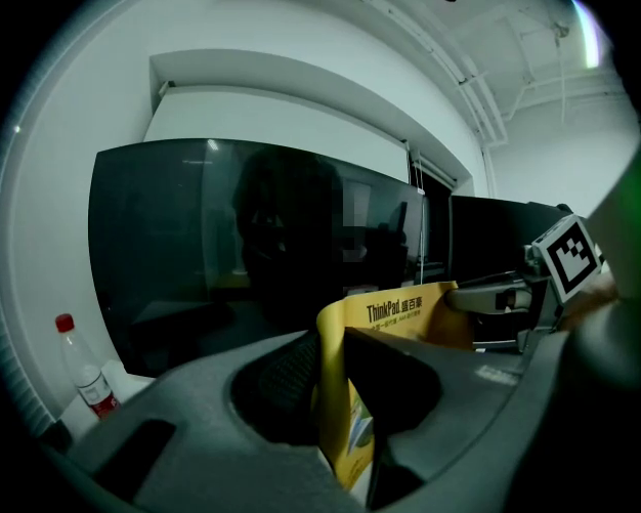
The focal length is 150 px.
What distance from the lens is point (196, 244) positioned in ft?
0.535

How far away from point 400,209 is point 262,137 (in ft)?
1.758

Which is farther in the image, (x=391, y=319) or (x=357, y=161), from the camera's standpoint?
(x=357, y=161)

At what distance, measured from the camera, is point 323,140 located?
0.556m

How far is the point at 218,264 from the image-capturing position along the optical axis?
178 millimetres

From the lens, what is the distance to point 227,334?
193mm

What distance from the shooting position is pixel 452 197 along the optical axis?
0.243 meters

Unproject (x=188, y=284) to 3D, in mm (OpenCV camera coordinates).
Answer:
(-170, 36, 165)

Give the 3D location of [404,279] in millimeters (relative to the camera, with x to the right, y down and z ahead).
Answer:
(185, 50, 312)

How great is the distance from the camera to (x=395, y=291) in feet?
0.466

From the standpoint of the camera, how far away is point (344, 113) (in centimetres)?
58.5

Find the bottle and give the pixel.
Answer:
[86,382]

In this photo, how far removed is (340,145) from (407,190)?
1.561 feet

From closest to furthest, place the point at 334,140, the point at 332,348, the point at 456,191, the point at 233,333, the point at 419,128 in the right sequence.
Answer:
1. the point at 332,348
2. the point at 233,333
3. the point at 334,140
4. the point at 419,128
5. the point at 456,191

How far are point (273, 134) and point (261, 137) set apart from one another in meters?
0.049

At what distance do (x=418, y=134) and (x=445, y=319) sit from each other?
1.046 metres

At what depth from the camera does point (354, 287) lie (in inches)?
10.29

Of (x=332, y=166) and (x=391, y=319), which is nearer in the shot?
(x=391, y=319)
